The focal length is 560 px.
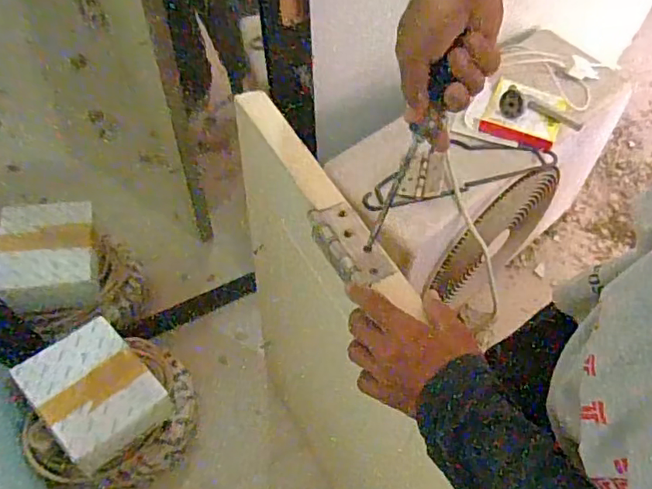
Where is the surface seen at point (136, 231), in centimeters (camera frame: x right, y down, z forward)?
(-45.3, -3.0, 138.8)

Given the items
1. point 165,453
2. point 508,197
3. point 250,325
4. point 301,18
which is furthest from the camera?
point 250,325

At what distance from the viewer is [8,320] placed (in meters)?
1.138

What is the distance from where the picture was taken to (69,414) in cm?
100.7

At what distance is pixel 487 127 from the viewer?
100.9cm

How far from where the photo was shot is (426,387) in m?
0.467

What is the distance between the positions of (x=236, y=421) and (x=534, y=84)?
36.66 inches

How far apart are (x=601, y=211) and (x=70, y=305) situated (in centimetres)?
136.0

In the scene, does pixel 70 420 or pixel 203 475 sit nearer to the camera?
pixel 70 420

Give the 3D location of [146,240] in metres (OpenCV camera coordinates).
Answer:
(-0.433, -0.008, 1.400)

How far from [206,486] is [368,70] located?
891 mm

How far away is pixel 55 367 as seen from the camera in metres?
1.053

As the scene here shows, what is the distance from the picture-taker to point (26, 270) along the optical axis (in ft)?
3.908

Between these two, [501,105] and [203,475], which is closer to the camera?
[501,105]

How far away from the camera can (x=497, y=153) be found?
0.989m

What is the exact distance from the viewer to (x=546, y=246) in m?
1.444

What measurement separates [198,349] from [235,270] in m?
0.287

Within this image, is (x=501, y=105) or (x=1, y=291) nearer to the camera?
(x=501, y=105)

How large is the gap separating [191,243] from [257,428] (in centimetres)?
50.5

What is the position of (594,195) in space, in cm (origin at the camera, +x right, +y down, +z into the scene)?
(76.7, -14.0, 153.6)

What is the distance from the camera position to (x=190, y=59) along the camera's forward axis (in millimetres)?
1606

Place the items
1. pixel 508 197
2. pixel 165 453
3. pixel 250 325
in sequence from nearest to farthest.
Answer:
1. pixel 508 197
2. pixel 165 453
3. pixel 250 325

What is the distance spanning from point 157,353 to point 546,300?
0.949 m
